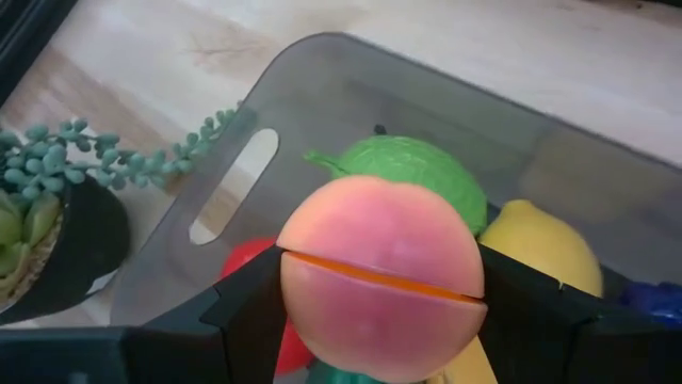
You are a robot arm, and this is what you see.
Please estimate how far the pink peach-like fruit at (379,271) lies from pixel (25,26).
439 mm.
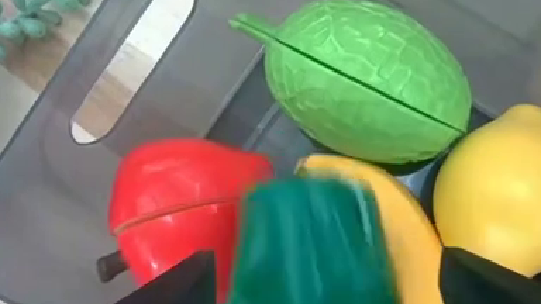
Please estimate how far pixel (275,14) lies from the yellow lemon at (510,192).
117 mm.
